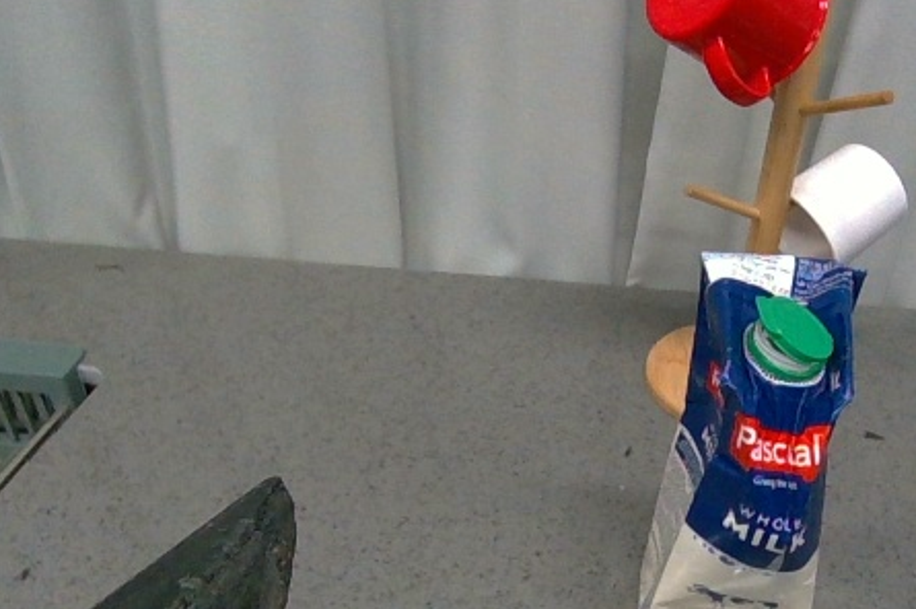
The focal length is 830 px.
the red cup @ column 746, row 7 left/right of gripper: right
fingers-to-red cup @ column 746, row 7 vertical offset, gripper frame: 0.017 metres up
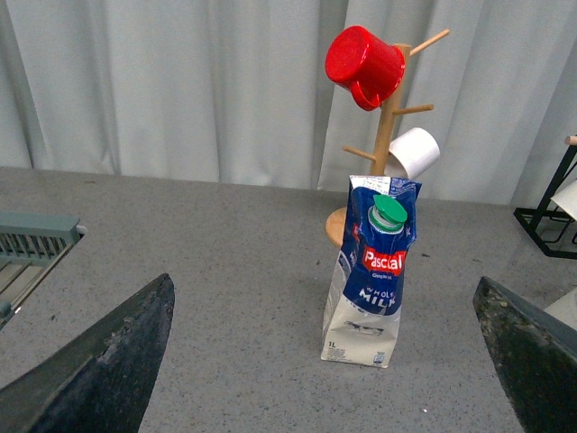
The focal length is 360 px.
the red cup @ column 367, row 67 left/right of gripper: right
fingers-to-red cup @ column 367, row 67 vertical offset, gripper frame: 0.017 metres up
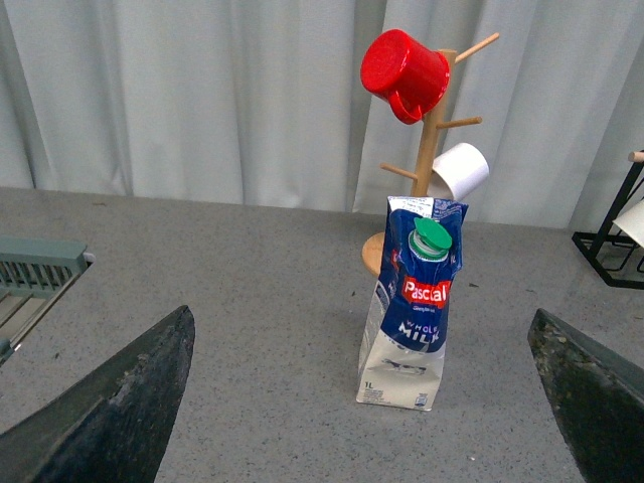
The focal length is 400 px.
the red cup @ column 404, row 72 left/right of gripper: right
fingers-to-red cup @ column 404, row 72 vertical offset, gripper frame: 0.019 metres up
